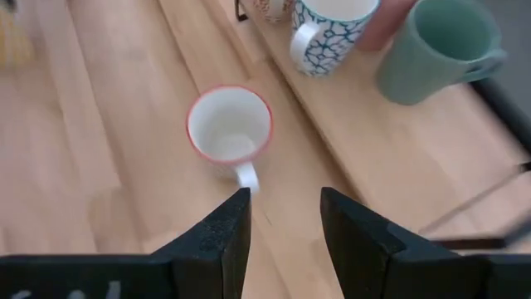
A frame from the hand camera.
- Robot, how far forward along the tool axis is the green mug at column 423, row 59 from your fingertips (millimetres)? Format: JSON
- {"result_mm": 192}
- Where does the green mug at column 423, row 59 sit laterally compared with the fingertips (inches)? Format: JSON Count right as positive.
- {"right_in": 6.0}
